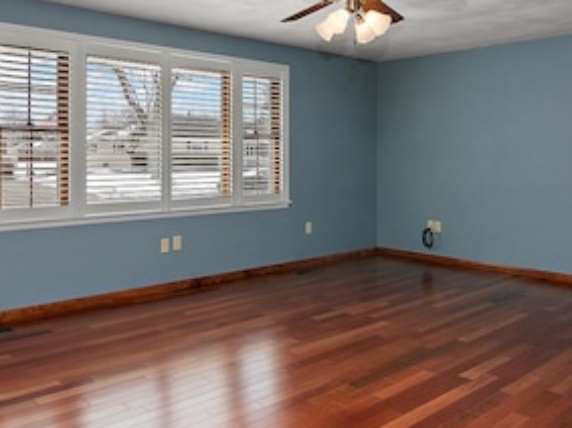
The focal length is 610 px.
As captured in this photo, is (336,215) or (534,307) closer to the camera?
(534,307)

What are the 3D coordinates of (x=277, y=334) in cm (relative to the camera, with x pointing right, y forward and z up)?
(-5, 422, -81)

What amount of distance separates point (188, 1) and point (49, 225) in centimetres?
201

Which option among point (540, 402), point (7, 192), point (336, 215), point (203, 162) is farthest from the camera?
point (336, 215)

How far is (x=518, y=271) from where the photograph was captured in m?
6.23

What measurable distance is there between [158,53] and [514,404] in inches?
154

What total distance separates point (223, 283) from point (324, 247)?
1484mm

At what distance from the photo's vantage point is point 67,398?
123 inches

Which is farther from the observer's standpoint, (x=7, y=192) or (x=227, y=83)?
(x=227, y=83)

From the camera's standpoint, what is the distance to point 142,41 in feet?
16.8

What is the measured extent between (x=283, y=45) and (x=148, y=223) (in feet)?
7.71

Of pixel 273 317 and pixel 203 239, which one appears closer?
pixel 273 317

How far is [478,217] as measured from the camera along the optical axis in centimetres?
652

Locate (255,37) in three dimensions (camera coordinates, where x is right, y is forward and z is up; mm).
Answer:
(-294, 5827, 1731)

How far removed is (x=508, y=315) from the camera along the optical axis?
4.68 metres

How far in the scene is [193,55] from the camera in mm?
5488

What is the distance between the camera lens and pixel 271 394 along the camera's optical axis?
10.4 ft

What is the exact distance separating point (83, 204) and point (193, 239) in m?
1.12

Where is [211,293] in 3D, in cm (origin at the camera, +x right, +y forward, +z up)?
(-66, 546, -69)

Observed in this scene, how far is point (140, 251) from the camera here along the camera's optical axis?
5277mm

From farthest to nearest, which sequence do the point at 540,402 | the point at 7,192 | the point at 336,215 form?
1. the point at 336,215
2. the point at 7,192
3. the point at 540,402

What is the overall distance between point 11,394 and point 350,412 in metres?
1.72

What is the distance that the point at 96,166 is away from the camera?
4.92 meters
